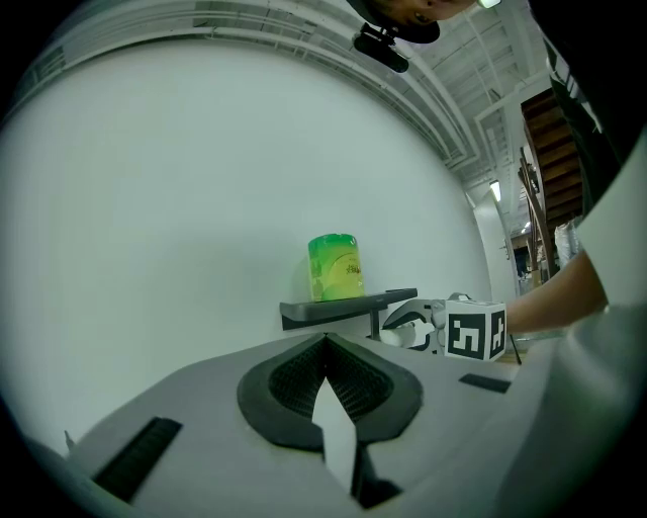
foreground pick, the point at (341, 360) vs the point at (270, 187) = the point at (341, 360)
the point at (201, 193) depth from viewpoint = 222 mm
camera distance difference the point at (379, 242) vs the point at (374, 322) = 174 mm
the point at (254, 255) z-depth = 252 mm
